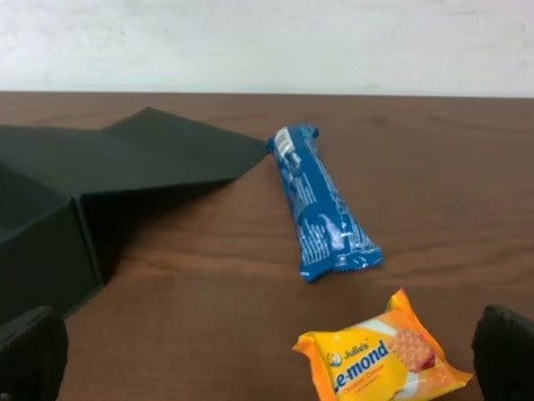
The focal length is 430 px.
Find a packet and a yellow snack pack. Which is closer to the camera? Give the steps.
Packet: pixel (336, 246), depth ≈ 30.0 cm
Yellow snack pack: pixel (383, 370), depth ≈ 23.1 cm
Comparison: 23.1 < 30.0
Closer: yellow snack pack
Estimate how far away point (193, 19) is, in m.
0.570
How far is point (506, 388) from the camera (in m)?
0.082
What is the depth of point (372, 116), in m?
0.540
